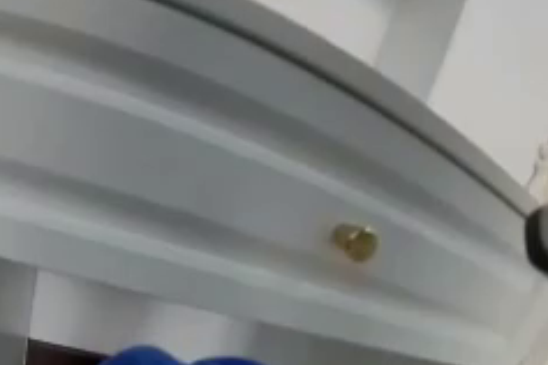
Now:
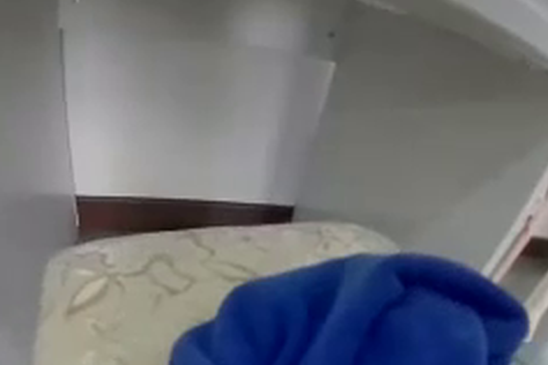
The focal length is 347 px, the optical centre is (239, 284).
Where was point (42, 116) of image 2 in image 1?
[18, 276]
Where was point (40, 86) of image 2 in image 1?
hidden
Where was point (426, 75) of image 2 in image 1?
hidden
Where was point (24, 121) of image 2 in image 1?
[2, 286]
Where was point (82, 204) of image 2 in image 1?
[33, 349]
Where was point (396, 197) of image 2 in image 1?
out of view
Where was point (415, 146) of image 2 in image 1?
out of view
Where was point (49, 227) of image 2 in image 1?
out of view
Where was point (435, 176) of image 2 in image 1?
out of view
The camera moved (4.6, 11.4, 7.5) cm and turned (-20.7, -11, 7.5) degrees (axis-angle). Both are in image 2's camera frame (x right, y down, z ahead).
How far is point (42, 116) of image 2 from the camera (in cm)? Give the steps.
Same point in image 1: (18, 276)
Lens distortion: too large to triangulate
Estimated depth ≈ 54.0 cm
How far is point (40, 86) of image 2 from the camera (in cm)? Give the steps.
Same point in image 1: hidden, so can't triangulate
Estimated depth ≈ 50.8 cm
